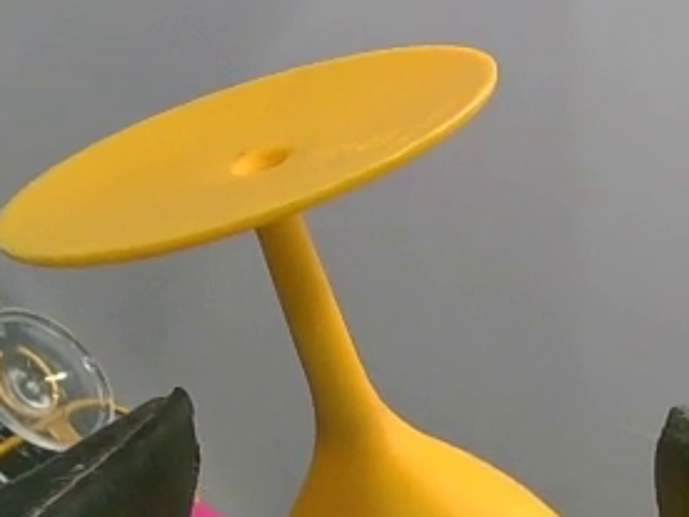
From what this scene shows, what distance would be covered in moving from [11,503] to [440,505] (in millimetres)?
81

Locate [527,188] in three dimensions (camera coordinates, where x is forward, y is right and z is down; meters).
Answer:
(0.819, 0.155, -0.059)

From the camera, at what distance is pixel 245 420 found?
0.958 meters

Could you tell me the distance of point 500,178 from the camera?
0.826 meters

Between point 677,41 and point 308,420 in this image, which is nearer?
point 677,41

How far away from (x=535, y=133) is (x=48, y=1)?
1.589ft

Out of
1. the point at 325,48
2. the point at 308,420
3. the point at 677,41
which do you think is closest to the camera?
the point at 677,41

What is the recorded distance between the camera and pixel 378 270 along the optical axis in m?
0.882

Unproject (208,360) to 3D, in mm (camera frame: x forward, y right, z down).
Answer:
(960, -130, 100)

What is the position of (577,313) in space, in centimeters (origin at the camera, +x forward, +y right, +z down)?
(82.3, 20.0, 4.7)

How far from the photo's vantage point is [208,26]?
35.62 inches

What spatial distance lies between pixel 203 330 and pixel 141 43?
0.900ft

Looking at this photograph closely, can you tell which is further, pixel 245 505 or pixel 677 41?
pixel 245 505

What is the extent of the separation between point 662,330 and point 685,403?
6.6 centimetres

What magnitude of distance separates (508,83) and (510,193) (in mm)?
91

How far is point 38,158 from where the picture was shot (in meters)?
0.995

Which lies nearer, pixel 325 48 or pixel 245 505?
pixel 325 48

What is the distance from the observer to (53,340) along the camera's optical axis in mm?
440

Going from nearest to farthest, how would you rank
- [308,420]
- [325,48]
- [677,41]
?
[677,41], [325,48], [308,420]

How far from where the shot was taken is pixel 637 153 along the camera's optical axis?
78.1 centimetres

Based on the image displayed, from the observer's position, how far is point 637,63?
0.768 metres

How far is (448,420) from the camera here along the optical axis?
88.5 cm

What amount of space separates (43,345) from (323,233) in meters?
0.478
